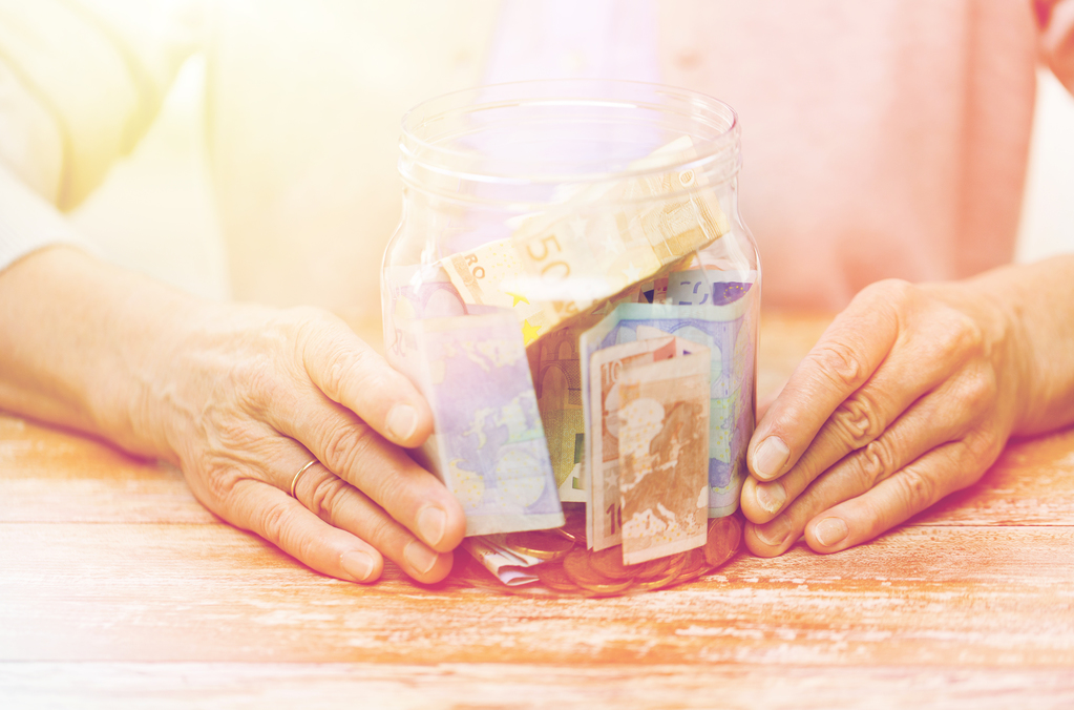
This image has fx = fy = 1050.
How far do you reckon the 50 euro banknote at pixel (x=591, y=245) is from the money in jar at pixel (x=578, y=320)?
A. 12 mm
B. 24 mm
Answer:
B
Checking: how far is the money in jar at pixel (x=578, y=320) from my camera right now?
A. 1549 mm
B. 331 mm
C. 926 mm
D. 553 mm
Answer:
B
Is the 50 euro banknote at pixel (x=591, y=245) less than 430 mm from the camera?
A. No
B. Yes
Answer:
B
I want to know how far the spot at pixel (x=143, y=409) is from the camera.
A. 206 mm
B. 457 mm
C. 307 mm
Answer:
B
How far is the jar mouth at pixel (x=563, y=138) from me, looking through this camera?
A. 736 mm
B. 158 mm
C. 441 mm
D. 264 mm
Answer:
C
